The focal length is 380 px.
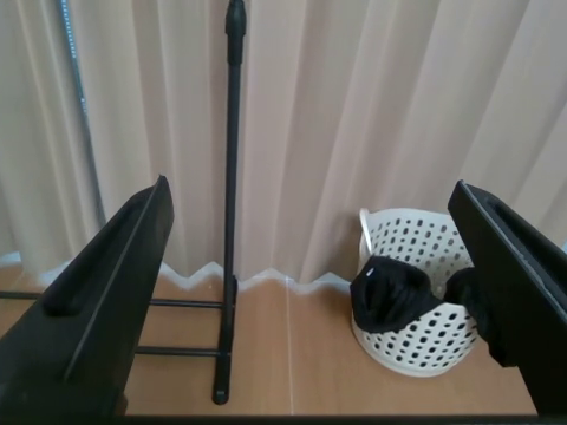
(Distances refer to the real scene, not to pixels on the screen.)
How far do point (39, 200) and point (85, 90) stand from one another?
0.395m

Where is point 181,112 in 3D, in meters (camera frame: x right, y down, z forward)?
(-0.246, -0.241, 0.926)

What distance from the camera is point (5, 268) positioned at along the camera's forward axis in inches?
47.66

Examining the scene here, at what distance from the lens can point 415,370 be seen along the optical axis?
1.016 metres

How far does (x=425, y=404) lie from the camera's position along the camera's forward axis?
0.999 metres

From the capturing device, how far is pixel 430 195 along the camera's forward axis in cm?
111.2

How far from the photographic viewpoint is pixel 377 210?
1.117m

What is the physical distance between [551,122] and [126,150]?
1.074m

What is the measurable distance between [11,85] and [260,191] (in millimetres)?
646

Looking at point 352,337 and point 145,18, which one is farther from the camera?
point 352,337

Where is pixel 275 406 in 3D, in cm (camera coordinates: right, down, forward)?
(-1.9, 47.9, 94.6)

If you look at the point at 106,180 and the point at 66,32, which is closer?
the point at 66,32

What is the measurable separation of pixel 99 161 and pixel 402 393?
990mm

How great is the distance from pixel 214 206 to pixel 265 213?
0.152m

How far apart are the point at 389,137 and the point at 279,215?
0.401 meters

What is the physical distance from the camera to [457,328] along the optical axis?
0.890 m

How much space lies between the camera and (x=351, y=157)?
3.359 ft

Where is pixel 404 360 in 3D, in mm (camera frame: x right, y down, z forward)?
(314, 385, 998)

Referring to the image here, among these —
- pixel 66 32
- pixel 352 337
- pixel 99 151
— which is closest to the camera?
pixel 66 32

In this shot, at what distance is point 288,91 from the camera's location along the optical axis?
94.8 centimetres

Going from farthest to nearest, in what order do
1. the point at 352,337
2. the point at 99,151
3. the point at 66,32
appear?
the point at 352,337
the point at 99,151
the point at 66,32

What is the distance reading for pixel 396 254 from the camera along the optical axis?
1.223 meters
